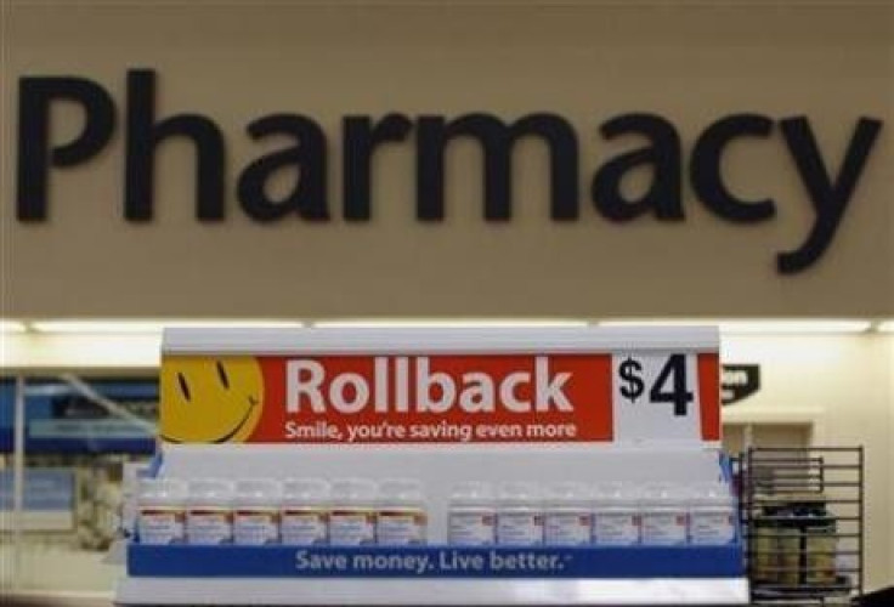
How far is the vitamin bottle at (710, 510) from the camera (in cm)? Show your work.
Edges: (717, 483), (717, 544)
True span ≈ 12.7 cm
Apparent span = 544 − 483 = 61 px
Focal length ≈ 1710 px
Depth = focal length × true span ÷ apparent span = 1710 × 12.7 ÷ 61 = 356.0 cm
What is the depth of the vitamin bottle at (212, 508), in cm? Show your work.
Edges: (209, 479), (209, 544)
True span ≈ 13.9 cm
Apparent span = 544 − 479 = 65 px
Depth = focal length × true span ÷ apparent span = 1710 × 13.9 ÷ 65 = 365.7 cm
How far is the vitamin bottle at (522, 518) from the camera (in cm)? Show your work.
Edges: (519, 483), (519, 545)
True span ≈ 12.8 cm
Apparent span = 545 − 483 = 62 px
Depth = focal length × true span ÷ apparent span = 1710 × 12.8 ÷ 62 = 353.0 cm
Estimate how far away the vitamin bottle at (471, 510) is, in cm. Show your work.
Edges: (471, 482), (471, 545)
True span ≈ 13.1 cm
Apparent span = 545 − 482 = 63 px
Depth = focal length × true span ÷ apparent span = 1710 × 13.1 ÷ 63 = 355.6 cm
